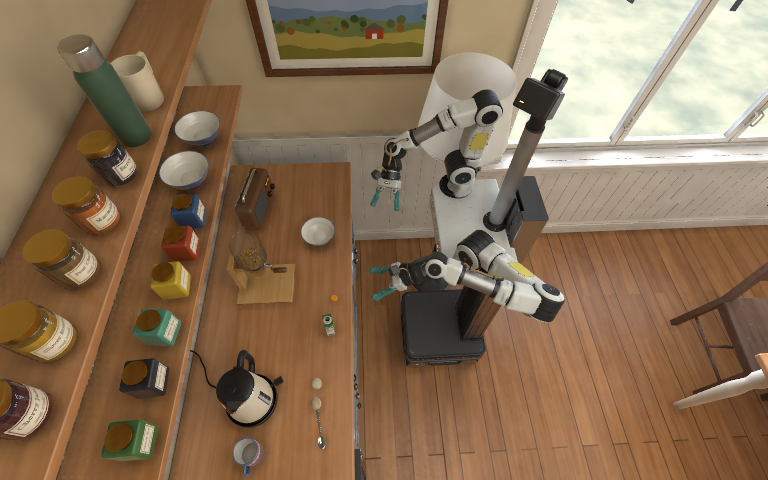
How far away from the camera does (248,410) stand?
4.345ft

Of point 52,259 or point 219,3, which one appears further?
point 219,3

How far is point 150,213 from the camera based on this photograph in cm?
125.6

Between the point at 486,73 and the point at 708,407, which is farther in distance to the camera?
the point at 708,407

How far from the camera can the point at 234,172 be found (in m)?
2.061

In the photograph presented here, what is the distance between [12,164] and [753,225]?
163.24 inches

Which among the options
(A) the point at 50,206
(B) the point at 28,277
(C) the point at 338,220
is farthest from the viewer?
(C) the point at 338,220

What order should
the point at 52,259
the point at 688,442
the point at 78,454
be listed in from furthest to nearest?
the point at 688,442, the point at 78,454, the point at 52,259

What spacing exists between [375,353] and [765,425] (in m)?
2.239

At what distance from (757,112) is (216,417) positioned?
10.043 feet

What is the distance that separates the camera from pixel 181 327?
1.063 meters

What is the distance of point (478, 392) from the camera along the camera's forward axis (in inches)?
93.63

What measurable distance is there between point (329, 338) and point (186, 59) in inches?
41.67

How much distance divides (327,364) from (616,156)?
2.012m

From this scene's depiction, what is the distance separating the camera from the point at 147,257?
1.173 m

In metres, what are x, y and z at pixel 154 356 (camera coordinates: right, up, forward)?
(-0.574, -0.291, 1.021)

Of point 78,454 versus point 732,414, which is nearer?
point 78,454

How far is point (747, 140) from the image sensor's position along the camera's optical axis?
7.943ft

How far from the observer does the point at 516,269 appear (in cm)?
118.5

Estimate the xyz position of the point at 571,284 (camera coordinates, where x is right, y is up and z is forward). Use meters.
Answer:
(1.269, -0.301, 2.763)

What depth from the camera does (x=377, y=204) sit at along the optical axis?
8.546ft

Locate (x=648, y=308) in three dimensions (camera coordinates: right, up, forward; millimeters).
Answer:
(1734, -449, 2676)

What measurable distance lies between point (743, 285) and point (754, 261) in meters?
1.095
